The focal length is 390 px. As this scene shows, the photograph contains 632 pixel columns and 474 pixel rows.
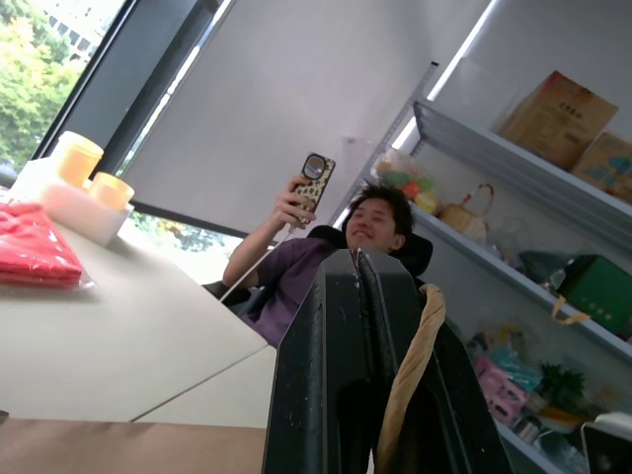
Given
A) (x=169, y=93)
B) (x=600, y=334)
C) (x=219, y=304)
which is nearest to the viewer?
(x=219, y=304)

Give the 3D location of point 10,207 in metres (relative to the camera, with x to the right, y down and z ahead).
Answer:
(-0.377, -0.036, 0.472)

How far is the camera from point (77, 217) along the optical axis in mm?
568

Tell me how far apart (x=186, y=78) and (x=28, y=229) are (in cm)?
63.0

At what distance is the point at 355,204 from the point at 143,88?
618 mm

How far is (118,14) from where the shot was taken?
0.937m

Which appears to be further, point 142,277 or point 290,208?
point 290,208

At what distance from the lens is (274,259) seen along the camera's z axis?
3.725 feet

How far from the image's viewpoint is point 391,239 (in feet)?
3.547

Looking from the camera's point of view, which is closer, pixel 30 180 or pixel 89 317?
pixel 89 317

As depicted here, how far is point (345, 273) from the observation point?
0.261ft

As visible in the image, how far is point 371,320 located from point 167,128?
102.7 cm

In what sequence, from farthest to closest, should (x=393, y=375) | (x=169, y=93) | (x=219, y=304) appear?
(x=169, y=93)
(x=219, y=304)
(x=393, y=375)

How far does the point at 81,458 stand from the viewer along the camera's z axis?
0.858 ft

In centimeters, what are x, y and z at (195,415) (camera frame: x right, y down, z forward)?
(-12.4, 18.1, 39.3)

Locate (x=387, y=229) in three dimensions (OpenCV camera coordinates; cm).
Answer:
(19.4, -2.2, 106.8)

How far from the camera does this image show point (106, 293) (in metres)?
0.485

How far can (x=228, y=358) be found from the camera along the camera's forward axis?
0.537 m

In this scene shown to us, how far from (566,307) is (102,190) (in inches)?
54.98

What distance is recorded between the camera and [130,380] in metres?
0.378

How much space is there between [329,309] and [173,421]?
36.5cm

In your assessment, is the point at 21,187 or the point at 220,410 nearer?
the point at 220,410
